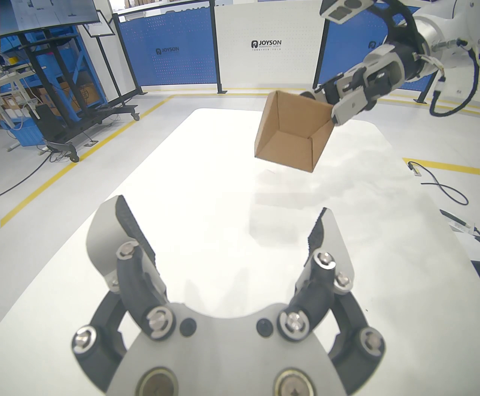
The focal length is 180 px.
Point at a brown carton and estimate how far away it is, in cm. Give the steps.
Pixel: (296, 131)
Edge pixels: (285, 165), (304, 96)
Apparent size = √((304 − 285)² + (165 − 96)²) = 72 px
Actual size ≈ 8.0 cm
Distance from the camera = focal length × actual size / apparent size = 180 × 8.0 / 72 = 20.0 cm
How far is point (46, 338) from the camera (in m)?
0.173
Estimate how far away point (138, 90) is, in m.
3.150
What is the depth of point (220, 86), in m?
2.828
